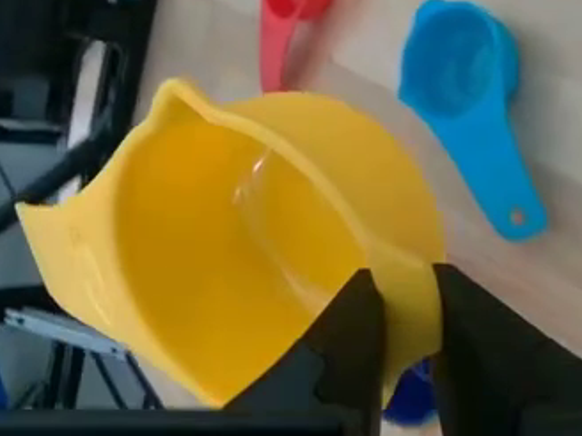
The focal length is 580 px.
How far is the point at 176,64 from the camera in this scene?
1.974 ft

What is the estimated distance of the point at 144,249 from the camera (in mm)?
132

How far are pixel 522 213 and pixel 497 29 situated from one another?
9.3 cm

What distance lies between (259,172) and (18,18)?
517 millimetres

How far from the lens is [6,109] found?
268.4cm

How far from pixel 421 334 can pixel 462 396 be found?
1.6 centimetres

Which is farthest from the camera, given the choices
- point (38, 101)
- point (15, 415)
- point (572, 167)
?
point (38, 101)

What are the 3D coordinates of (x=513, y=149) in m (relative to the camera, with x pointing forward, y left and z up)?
(0.273, -0.110, 0.034)

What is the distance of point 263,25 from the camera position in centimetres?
44.2

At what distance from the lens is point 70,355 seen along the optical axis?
0.82 metres

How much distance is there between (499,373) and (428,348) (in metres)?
0.03

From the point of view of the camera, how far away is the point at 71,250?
0.492 ft

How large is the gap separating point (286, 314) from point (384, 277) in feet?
0.18

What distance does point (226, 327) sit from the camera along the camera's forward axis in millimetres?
138

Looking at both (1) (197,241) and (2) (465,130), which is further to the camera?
(2) (465,130)

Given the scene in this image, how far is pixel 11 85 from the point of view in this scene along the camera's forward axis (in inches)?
103.80

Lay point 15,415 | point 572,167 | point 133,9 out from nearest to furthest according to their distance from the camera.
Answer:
point 15,415 < point 572,167 < point 133,9

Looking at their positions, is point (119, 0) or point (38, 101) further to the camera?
point (38, 101)

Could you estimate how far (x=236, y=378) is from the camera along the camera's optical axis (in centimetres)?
13.0

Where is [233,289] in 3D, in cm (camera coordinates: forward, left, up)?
(14.3, 1.4, -1.7)

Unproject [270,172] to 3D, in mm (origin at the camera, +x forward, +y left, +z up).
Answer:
(139, 5, 11)

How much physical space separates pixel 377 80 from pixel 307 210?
0.878 ft

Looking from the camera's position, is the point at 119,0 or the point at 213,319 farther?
the point at 119,0
